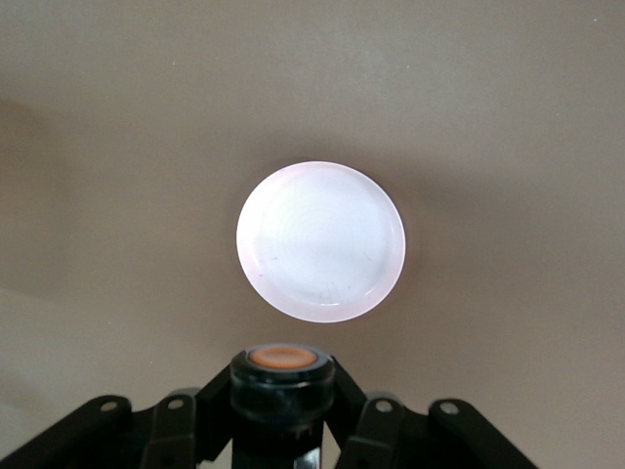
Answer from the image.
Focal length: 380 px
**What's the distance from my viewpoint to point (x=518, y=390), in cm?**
45

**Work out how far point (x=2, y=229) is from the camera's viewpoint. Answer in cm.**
50

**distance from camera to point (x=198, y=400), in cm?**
12

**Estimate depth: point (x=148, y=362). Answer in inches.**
21

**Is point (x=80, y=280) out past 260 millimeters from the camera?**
yes

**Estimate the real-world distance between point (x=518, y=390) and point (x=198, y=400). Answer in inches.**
18

